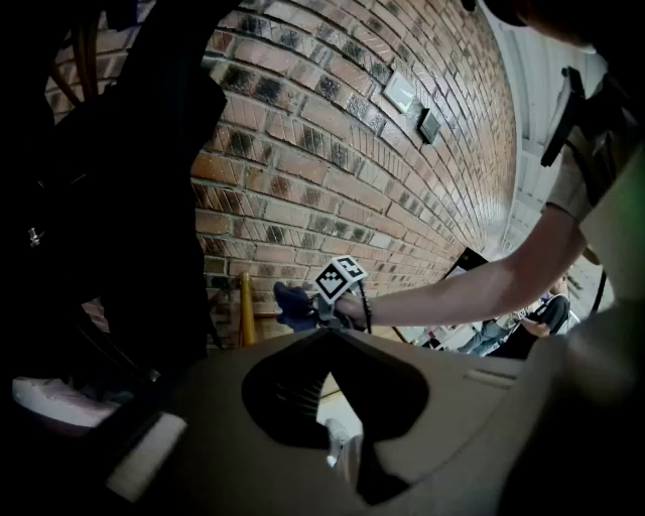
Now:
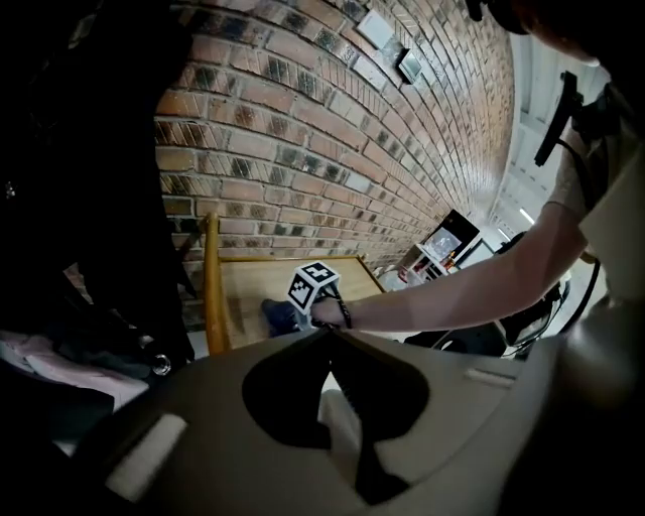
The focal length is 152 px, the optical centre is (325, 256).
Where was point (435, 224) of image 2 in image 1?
[451, 263]
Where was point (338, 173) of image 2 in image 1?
[363, 235]
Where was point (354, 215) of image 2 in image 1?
[375, 268]
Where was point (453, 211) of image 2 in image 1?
[467, 249]
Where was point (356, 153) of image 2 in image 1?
[380, 215]
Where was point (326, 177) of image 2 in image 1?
[352, 239]
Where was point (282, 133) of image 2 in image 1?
[315, 203]
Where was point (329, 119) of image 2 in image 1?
[357, 187]
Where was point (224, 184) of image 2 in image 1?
[258, 248]
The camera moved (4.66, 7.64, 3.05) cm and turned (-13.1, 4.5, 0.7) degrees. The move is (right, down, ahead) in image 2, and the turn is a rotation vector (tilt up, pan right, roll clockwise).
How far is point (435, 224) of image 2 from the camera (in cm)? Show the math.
In image 1: (451, 263)
Lens distortion: too large to triangulate
Depth by eye ≈ 124.0 cm
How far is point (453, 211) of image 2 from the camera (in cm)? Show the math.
In image 1: (467, 249)
Lens distortion: too large to triangulate
Depth by eye ≈ 120.1 cm
